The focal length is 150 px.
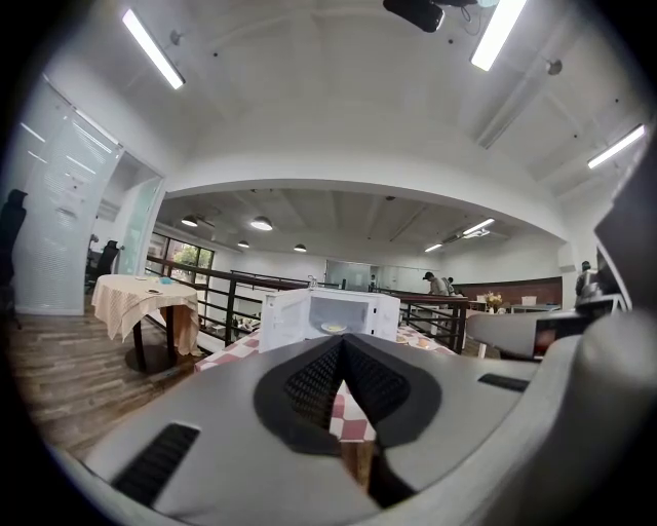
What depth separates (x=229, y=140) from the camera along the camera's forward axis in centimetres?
180.1

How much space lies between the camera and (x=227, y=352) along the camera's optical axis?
1.393 ft

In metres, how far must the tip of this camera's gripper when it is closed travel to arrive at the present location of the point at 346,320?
0.693

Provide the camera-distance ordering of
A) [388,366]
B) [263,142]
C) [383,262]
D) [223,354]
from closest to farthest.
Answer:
[388,366]
[223,354]
[263,142]
[383,262]

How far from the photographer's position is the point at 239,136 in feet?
5.840

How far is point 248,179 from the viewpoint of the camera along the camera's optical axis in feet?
5.552

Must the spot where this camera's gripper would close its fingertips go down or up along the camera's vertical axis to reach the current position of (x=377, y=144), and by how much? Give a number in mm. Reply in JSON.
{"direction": "up", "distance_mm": 1469}

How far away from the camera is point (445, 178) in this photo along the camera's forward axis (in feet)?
4.862

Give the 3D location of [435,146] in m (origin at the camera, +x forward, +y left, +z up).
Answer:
(1.505, -1.302, 1.471)

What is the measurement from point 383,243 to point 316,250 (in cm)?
208.2

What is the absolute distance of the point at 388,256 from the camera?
4643 millimetres

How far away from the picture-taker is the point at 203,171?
5.926 ft

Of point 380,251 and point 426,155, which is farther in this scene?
point 380,251

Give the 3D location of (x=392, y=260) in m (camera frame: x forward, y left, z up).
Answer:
(4.619, -1.807, 0.012)

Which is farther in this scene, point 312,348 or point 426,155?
point 426,155

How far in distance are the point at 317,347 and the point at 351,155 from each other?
2.004 meters

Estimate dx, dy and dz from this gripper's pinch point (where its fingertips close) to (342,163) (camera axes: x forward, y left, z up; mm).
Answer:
(1497, -85, 1167)

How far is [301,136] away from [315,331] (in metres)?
2.230

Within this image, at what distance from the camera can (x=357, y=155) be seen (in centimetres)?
160.1

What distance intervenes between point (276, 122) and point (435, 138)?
220.9cm

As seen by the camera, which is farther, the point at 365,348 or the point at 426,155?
the point at 426,155

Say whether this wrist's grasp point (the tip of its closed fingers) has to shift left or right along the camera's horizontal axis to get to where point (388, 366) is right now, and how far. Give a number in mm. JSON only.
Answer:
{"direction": "right", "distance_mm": 18}

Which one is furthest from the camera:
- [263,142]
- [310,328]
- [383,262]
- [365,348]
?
[383,262]

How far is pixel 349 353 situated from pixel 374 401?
0.033 metres

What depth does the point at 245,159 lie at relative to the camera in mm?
1736

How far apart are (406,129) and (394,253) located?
11.692 feet

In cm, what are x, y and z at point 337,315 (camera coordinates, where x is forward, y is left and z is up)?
(76.4, -1.5, -28.2)
